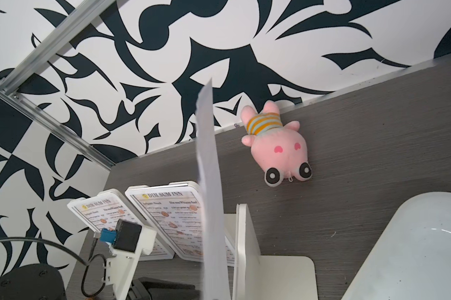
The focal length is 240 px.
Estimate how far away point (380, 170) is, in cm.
42.9
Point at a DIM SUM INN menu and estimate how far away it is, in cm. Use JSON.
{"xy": [169, 204], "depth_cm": 41.2}
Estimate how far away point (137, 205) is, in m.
0.46
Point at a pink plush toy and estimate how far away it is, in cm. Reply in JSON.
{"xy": [276, 143], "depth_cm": 47.3}
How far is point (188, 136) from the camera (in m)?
0.81
